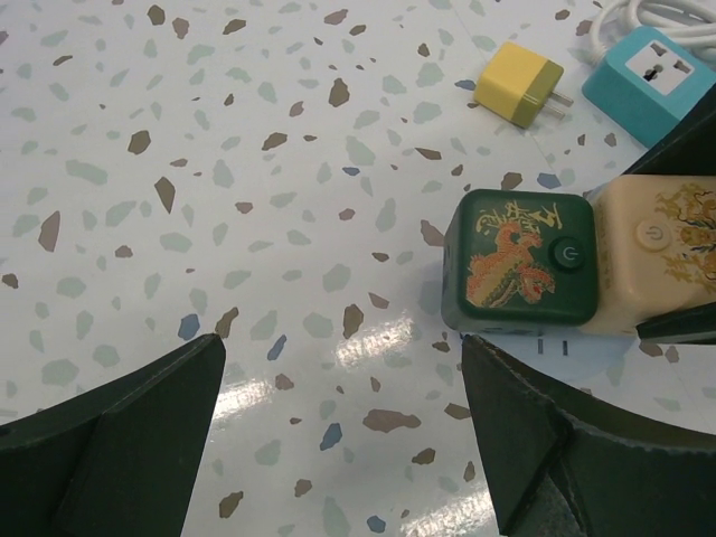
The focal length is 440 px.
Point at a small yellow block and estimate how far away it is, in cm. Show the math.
Position in the image: (517, 88)
Edges: (498, 114), (533, 53)
Size in pixels = sqrt((533 - 498)**2 + (114 - 53)**2) = 70 px
True size ~ 4.4 cm
Depth = focal length * true size / size in pixels = 440 * 4.4 / 70 = 27.7 cm
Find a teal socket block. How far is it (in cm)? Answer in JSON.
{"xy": [649, 84], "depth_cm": 27.7}
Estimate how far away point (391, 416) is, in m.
0.241
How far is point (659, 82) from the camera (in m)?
0.278
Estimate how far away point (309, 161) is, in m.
0.290
